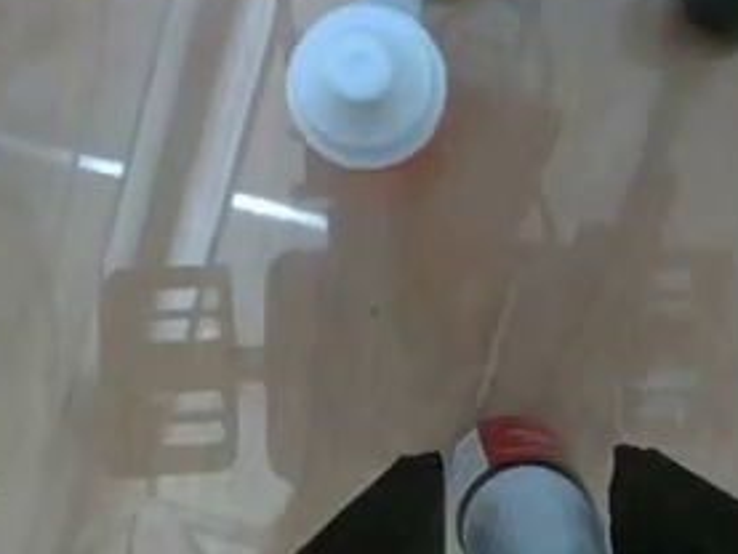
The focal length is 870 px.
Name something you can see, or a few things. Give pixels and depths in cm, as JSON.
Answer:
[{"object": "small food coloring bottle", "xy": [531, 550], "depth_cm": 8.7}]

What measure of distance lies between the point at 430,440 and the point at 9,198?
69 millimetres

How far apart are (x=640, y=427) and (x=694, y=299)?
0.02 meters

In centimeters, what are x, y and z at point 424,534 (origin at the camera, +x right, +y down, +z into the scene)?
(0.5, 2.4, 8.0)

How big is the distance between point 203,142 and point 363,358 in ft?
0.12

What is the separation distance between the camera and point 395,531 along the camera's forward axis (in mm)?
79

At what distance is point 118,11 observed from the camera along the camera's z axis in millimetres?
121

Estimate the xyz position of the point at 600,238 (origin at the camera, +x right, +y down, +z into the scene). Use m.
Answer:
(0.033, -0.005, 0.122)

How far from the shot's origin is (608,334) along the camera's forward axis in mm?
123

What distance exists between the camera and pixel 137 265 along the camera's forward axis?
0.412 feet

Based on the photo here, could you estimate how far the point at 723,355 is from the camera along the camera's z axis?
0.12 metres

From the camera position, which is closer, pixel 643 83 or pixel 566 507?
pixel 566 507

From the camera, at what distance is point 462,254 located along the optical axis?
123 mm

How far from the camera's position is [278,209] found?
0.12m

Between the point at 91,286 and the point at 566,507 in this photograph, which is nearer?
the point at 566,507

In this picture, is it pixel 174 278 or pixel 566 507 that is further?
pixel 174 278

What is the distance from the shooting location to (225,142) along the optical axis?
0.12m

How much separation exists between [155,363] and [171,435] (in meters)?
0.01
